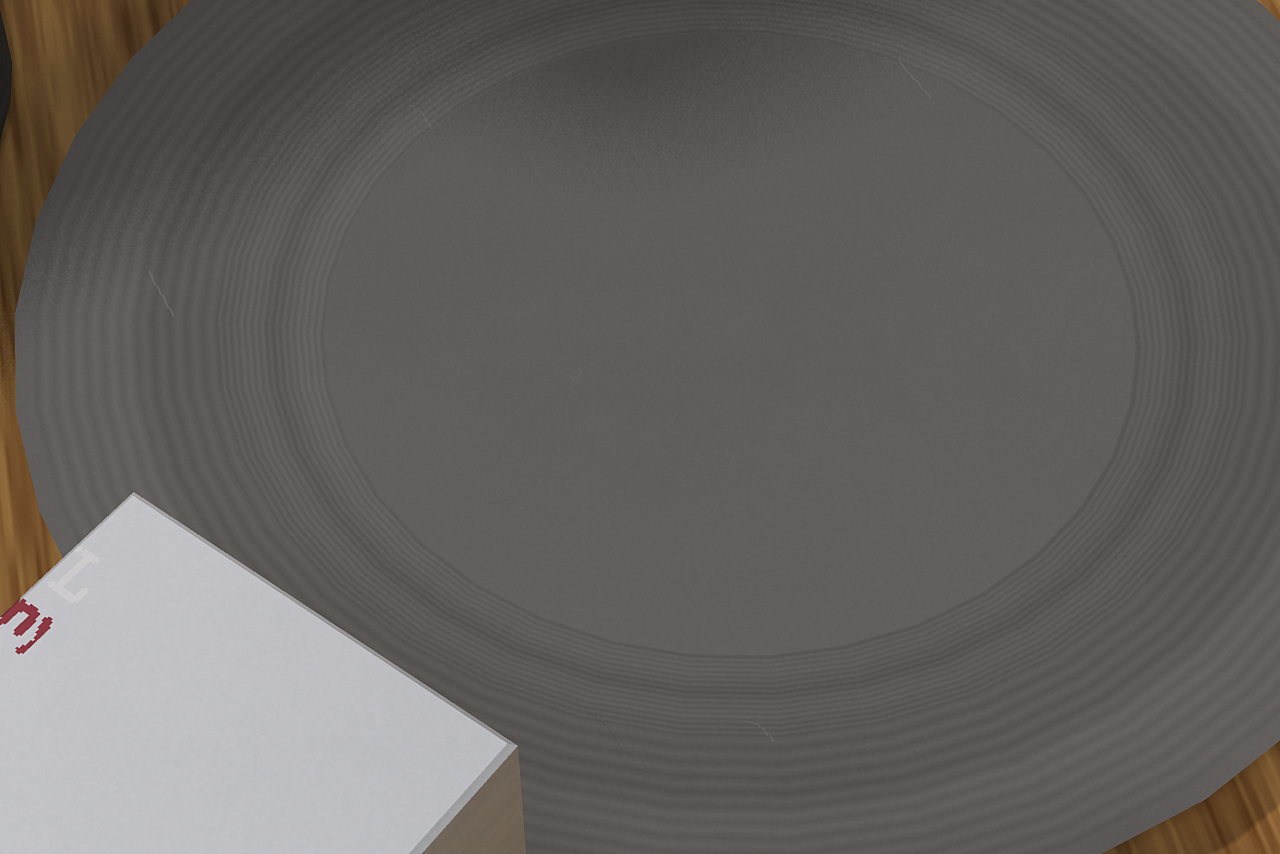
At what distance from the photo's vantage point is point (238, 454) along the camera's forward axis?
17.83 inches

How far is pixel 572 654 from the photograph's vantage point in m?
0.432

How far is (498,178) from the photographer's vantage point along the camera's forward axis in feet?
1.646

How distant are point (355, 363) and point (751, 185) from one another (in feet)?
0.285

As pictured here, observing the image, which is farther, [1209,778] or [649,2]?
[649,2]

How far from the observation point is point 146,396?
18.06 inches

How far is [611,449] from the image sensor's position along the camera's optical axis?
461 millimetres

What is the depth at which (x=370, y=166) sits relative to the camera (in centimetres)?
50.2

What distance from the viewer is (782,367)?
1.551ft

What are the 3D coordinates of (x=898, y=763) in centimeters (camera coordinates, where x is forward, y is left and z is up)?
(41.3, -4.2, -5.4)

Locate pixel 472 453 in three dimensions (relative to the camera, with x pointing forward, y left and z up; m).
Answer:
(0.461, 0.030, -0.005)

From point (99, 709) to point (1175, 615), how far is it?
8.26 inches

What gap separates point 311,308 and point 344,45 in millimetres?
65

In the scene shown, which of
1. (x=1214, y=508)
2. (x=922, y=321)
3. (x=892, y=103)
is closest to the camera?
(x=1214, y=508)

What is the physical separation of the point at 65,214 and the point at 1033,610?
0.195 meters

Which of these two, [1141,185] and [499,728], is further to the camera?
[1141,185]

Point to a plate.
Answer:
[714,389]

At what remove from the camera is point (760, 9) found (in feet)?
1.734
